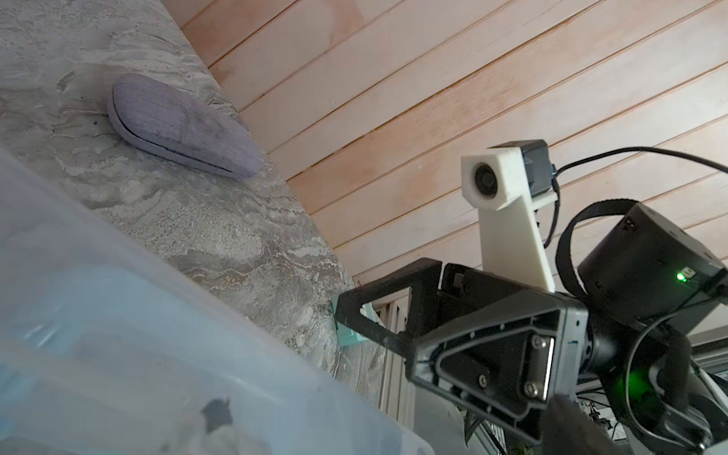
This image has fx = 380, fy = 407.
The surface at (224, 205) has a depth from the camera of 417 mm.
The distance separating the surface at (148, 80) and the surface at (375, 149) is roughly 310 mm.
The surface at (645, 175) lies at roughly 527 mm from the camera.
Judging by eye, the surface at (96, 55) is 341 mm from the camera.
The surface at (619, 323) has a depth from the camera of 248 mm.
Depth-wise, the surface at (375, 149) exceeds the surface at (165, 226) by 225 mm.
The surface at (148, 80) sits 340 mm from the camera.
The vector from the surface at (619, 323) to the surface at (165, 226) has a length of 363 mm.
